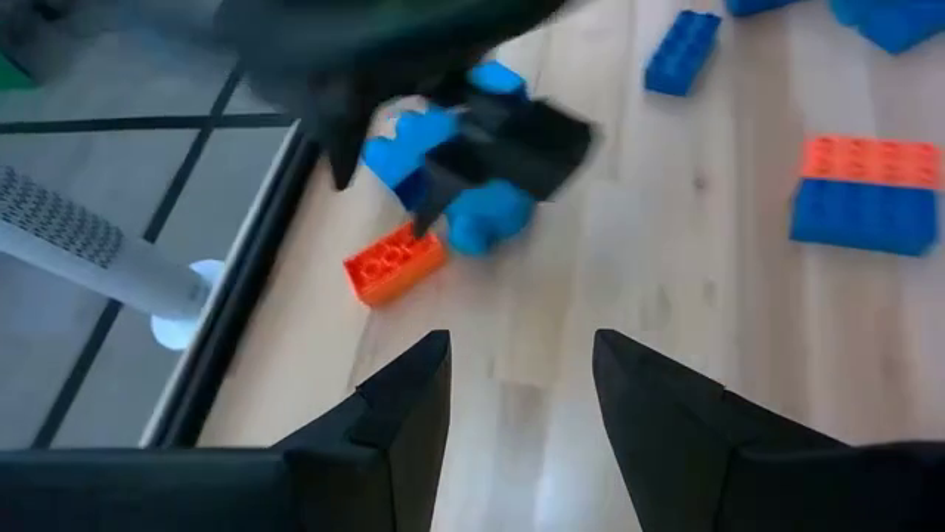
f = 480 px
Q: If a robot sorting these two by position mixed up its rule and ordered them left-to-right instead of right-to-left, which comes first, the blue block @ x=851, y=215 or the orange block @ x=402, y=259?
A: the orange block
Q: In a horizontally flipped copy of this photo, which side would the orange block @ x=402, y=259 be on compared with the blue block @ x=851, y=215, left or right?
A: right
